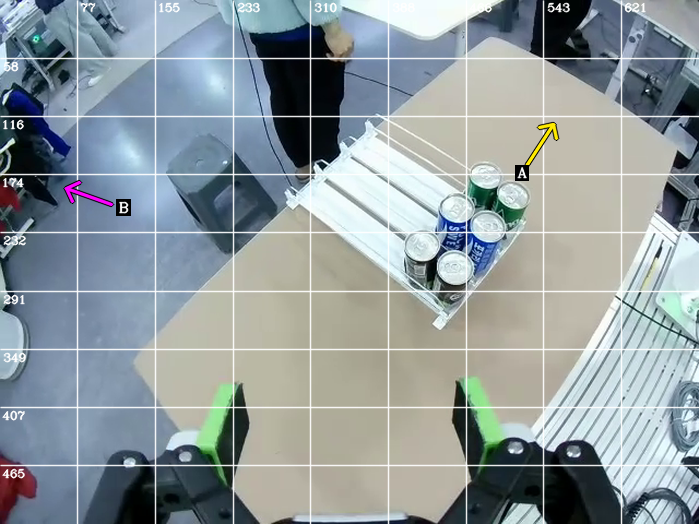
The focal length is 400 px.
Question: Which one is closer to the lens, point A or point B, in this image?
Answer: point A

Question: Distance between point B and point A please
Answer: around 2.81 meters

